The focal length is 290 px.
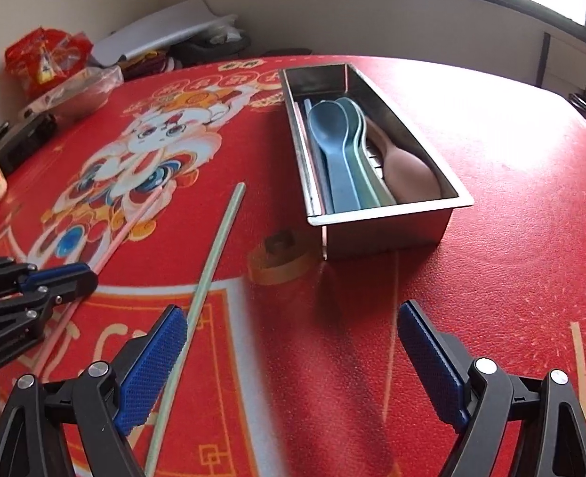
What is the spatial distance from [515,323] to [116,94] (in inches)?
31.75

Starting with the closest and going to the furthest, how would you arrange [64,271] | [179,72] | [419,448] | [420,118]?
[419,448] < [64,271] < [420,118] < [179,72]

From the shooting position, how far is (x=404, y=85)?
36.5 centimetres

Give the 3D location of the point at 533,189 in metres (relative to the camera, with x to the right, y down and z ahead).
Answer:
(0.226, -0.045, 0.202)

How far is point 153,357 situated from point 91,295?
0.142 m

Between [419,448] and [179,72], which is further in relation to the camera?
[179,72]

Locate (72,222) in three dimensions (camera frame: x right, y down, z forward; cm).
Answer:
(-22.9, -1.5, 23.9)

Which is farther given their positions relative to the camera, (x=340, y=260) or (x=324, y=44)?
(x=324, y=44)

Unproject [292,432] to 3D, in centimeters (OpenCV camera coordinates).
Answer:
(0.0, 9.1, 11.5)

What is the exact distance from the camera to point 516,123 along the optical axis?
0.284 meters

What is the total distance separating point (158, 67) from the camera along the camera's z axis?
2.470ft

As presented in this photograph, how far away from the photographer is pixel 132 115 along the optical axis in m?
0.409

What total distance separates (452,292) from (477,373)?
9.8 centimetres

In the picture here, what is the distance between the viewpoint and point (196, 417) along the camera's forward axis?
0.401 feet

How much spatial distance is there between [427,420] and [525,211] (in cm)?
18.5

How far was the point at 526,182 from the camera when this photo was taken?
8.22 inches

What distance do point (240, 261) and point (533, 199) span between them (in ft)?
0.837

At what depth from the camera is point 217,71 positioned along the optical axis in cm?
50.1

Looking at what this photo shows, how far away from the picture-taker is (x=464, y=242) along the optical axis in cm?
17.6

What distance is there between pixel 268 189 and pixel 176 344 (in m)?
0.155

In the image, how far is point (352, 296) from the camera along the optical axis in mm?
161

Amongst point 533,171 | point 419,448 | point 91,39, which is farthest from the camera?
point 91,39

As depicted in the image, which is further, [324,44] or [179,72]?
[324,44]
